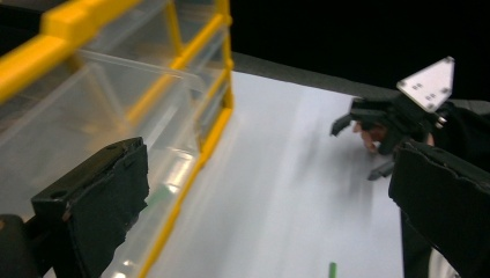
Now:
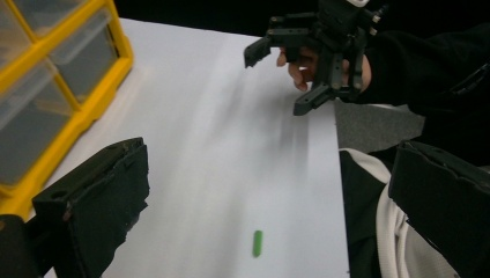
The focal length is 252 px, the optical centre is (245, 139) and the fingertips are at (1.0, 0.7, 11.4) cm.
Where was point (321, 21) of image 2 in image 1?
[395, 108]
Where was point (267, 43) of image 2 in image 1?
[348, 119]
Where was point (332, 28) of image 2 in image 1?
[403, 115]
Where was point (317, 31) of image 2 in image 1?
[390, 115]
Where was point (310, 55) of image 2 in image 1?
[381, 125]
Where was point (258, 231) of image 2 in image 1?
[332, 263]
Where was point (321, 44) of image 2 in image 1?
[393, 125]
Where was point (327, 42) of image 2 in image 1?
[398, 125]
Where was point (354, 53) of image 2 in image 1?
[420, 135]
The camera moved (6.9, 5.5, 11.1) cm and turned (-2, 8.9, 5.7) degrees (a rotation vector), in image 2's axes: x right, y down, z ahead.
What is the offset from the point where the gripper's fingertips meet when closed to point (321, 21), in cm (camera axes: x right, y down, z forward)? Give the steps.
In image 1: (395, 108)
Lens distortion: small
Without the rotation = (395, 108) rotated by (2, -8.9, -5.7) degrees = (343, 90)
Parallax in y = 90 − 21 = 69 px
Pixels from centre = 90 − 139 = -49 px
Depth = (focal length × move down − pixels from centre × move ahead) / parallax = (252 × 5.5 − (-49) × 11.1) / 69 = (1386 − (-543.9)) / 69 = 1929.9 / 69 = 28.0 cm
Right of the camera ≈ 8.6 cm
Down from the camera ≈ -13.2 cm
Offset = (right, down, depth) − fingertips = (8.6, -13.2, 28.0) − (1.0, 0.7, 11.4) = (7.6, -13.9, 16.6) cm
Between the fingers? no
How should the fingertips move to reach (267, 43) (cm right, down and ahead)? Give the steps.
In image 1: (348, 119)
Lens distortion: small
Without the rotation = (348, 119) rotated by (2, -8.9, -5.7) degrees = (302, 103)
Parallax in y = 103 − 43 = 60 px
Pixels from centre = 103 − 139 = -36 px
Depth = (focal length × move down − pixels from centre × move ahead) / parallax = (252 × 5.5 − (-36) × 11.1) / 60 = (1386 − (-399.6)) / 60 = 1785.6 / 60 = 29.8 cm
Right of the camera = (x − centre x) × depth / focal length = (267 − 245) × 29.8 / 252 = 2.6 cm
Down from the camera = (y − centre y) × depth / focal length = (43 − 139) × 29.8 / 252 = -11.4 cm
Offset = (right, down, depth) − fingertips = (2.6, -11.4, 29.8) − (1.0, 0.7, 11.4) = (1.6, -12.1, 18.4) cm
Between the fingers? no
